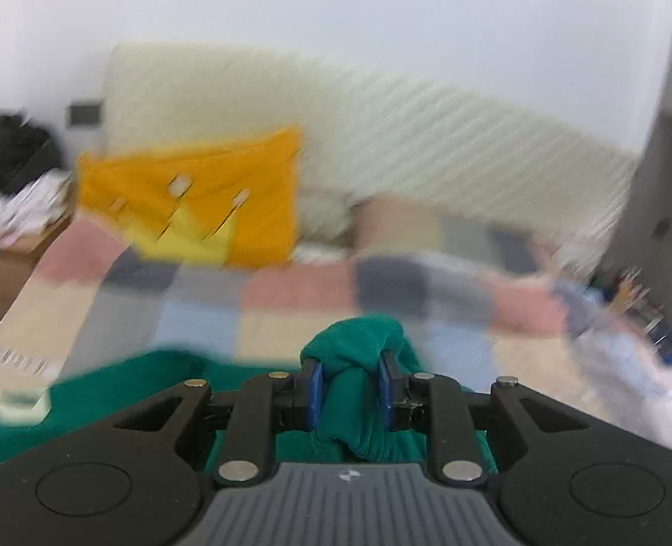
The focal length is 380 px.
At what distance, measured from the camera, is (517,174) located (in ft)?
3.469

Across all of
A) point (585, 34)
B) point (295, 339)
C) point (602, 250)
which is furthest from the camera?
point (602, 250)

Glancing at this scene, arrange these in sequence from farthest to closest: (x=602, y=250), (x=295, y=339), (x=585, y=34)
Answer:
(x=602, y=250)
(x=585, y=34)
(x=295, y=339)

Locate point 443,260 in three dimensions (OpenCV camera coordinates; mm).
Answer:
(267, -32, 925)

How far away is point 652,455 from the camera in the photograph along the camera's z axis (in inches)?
1.91

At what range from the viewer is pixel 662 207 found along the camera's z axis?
1.127m

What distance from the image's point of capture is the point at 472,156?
1.027 m

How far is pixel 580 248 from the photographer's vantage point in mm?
1199

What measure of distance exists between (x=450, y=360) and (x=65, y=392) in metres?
0.742

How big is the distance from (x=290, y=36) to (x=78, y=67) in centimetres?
71.1

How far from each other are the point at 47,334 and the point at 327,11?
103.7 cm

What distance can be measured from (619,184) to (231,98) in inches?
52.08

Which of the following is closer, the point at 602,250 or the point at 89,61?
the point at 89,61

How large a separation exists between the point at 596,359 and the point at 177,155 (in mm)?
1228

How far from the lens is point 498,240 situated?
3.508ft

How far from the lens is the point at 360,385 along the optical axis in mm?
135

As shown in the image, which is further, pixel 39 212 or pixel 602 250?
pixel 602 250

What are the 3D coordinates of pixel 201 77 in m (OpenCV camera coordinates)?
(-0.364, -0.515, 0.872)

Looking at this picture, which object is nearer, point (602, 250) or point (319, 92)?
point (319, 92)

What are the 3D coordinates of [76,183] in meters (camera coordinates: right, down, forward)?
(-0.848, -0.286, 1.008)

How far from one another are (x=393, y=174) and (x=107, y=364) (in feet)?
2.809

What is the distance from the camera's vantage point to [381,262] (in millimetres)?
879

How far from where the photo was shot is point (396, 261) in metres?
0.878
